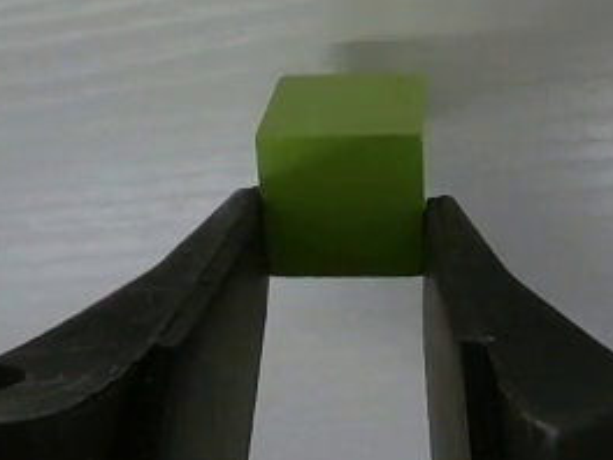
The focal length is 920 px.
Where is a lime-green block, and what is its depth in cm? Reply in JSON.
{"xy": [342, 175], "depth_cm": 13.6}
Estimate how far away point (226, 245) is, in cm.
11.6
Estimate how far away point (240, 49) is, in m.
0.176
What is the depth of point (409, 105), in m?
0.144
